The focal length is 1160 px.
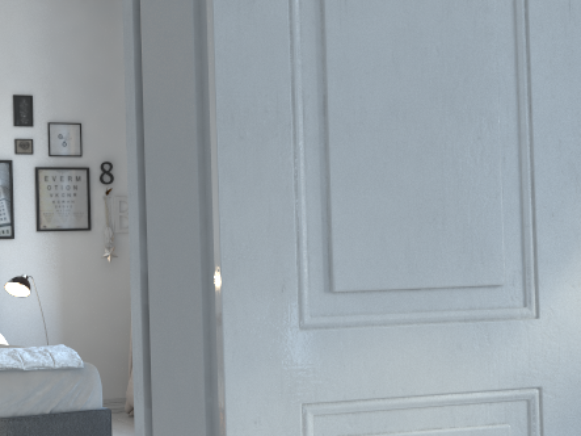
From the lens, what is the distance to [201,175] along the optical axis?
1.82 metres

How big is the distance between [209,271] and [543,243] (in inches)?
22.0

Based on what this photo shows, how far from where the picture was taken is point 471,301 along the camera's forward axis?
190cm

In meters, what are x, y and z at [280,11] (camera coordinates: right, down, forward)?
(-0.02, -0.32, 1.80)

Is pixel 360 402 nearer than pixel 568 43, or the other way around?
pixel 360 402

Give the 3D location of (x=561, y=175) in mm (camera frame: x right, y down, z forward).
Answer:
(448, -70, 1962)

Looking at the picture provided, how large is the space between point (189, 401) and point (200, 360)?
0.08m

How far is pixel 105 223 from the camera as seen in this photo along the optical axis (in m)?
7.64

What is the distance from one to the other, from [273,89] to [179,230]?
0.93 feet

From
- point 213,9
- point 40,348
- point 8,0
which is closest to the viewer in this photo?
point 213,9

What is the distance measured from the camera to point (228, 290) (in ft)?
5.74

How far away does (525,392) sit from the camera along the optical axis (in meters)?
1.92

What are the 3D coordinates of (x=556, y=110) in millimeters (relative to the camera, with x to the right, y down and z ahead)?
(439, -177, 1964)

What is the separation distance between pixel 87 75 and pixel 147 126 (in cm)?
578

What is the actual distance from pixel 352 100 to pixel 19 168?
582cm

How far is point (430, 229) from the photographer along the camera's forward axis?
1.87m

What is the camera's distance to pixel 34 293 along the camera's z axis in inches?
290

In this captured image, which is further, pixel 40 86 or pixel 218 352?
pixel 40 86

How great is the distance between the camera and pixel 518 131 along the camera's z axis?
1945 mm

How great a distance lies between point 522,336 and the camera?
1924 millimetres

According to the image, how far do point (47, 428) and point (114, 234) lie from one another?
8.73 feet

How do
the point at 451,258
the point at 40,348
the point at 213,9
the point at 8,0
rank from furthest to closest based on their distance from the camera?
the point at 8,0
the point at 40,348
the point at 451,258
the point at 213,9

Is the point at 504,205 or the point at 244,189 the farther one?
the point at 504,205
